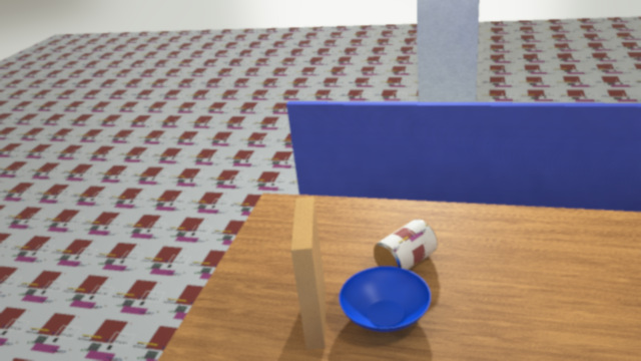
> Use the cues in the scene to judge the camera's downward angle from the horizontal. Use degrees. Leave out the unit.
30
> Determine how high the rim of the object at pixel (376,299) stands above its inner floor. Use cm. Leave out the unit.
4.1
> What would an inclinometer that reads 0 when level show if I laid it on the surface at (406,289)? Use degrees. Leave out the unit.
37
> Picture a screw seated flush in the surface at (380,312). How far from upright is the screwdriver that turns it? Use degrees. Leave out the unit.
0
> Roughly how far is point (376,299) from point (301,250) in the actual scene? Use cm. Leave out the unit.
25.4
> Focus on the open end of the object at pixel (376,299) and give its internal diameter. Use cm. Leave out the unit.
15.5
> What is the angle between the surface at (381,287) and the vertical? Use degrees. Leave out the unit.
55
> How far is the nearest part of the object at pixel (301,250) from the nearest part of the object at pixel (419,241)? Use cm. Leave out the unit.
11.0
